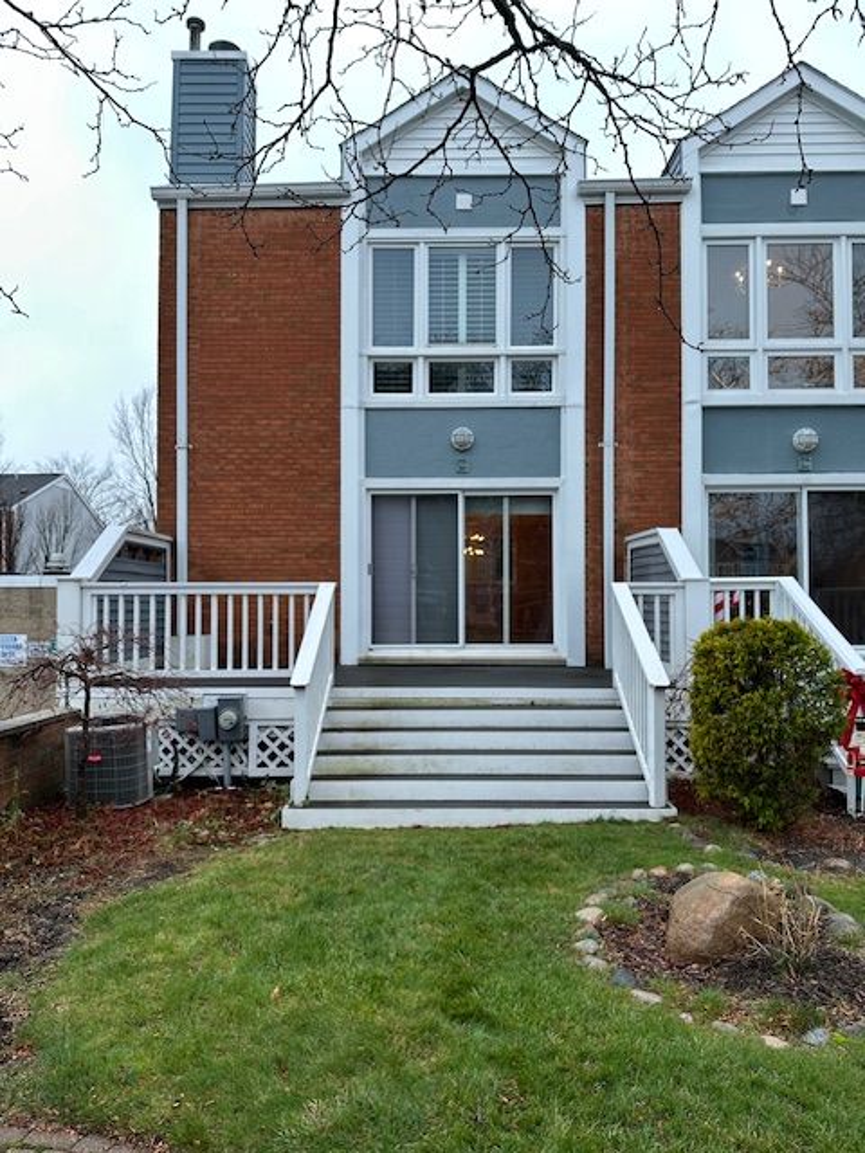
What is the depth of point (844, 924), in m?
4.30
